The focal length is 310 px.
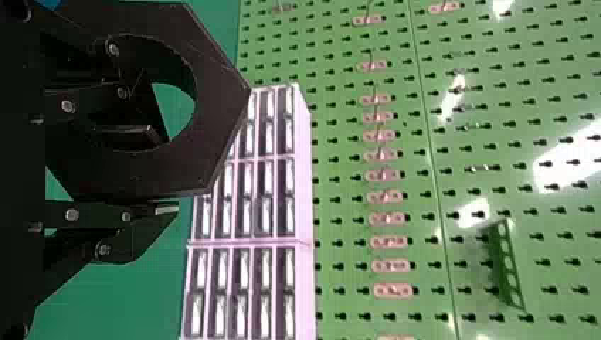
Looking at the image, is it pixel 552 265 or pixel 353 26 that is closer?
pixel 552 265

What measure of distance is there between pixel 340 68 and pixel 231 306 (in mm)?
624

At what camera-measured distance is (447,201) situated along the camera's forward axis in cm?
65.5

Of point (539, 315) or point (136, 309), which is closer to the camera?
point (136, 309)

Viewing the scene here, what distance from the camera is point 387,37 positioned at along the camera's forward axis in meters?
0.809

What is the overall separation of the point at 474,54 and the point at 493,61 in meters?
0.049

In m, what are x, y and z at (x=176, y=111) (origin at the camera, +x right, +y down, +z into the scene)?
(-0.242, -0.119, 0.588)

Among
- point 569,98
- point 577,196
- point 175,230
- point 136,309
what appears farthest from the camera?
point 569,98

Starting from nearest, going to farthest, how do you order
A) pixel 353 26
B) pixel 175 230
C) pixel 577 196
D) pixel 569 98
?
pixel 175 230 → pixel 577 196 → pixel 569 98 → pixel 353 26

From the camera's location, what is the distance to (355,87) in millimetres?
786

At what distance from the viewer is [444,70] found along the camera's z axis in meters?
0.747

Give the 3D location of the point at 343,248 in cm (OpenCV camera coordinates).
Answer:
(9.2, 16.7, 67.2)

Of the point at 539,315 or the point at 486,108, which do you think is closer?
the point at 539,315

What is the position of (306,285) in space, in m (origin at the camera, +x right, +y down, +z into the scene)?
(0.010, 0.219, 0.593)

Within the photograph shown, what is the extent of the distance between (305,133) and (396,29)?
1.297ft

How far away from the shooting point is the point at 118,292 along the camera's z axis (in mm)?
420

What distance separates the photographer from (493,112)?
690mm

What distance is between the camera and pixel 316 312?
2.129 feet

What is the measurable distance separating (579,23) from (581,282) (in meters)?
0.587

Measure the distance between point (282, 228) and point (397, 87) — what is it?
0.462 meters

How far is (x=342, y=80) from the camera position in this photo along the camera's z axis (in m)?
0.800

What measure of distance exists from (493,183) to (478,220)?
0.290 ft

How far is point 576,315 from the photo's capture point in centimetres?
54.7
